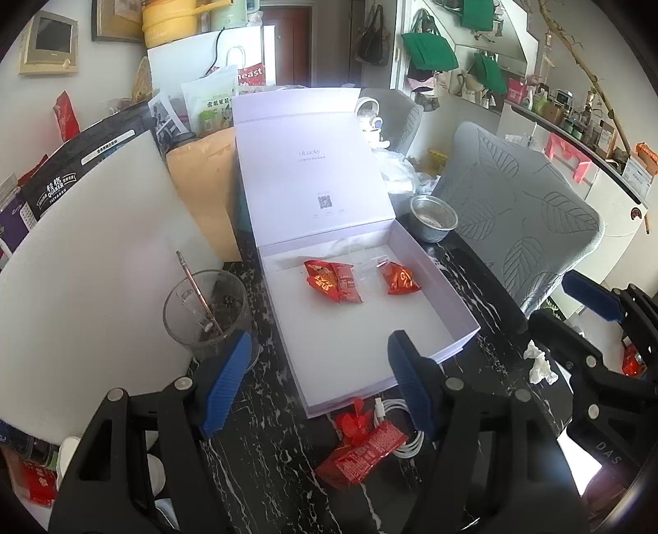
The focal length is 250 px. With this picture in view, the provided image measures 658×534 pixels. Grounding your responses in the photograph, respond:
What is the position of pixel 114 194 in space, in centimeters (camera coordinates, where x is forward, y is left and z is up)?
(17.6, 19.8, 6.7)

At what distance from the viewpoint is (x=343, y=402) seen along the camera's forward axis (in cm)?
23.1

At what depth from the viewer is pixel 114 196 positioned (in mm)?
177

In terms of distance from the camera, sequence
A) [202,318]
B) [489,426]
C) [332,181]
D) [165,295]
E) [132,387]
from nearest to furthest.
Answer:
[489,426] < [132,387] < [165,295] < [202,318] < [332,181]

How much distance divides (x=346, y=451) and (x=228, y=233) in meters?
0.32

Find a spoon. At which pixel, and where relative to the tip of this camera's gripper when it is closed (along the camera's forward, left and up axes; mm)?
(199, 294), offset (109, 125, 4)

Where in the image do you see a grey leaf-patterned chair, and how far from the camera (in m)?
(523,217), 0.413 m

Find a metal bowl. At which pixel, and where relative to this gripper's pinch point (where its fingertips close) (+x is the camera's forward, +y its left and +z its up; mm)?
[433, 217], offset (337, -227, 130)

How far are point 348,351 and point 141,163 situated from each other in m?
0.33

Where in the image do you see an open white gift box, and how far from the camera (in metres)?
[414, 263], 0.366 metres

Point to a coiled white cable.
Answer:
[406, 430]

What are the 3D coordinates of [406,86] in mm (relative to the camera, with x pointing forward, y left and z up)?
(1531, -672, 1394)

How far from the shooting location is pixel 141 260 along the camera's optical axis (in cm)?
21.5

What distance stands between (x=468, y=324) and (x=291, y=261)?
0.27m

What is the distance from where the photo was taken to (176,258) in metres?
0.28

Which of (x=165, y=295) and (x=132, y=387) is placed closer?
(x=132, y=387)

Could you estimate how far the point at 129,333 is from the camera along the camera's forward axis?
188mm

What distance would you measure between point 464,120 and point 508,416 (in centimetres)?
248.8

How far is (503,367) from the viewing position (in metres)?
0.27

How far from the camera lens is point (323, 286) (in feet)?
1.07

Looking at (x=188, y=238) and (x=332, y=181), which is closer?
(x=188, y=238)

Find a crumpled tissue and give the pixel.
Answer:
(540, 363)

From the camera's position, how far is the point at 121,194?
187 millimetres
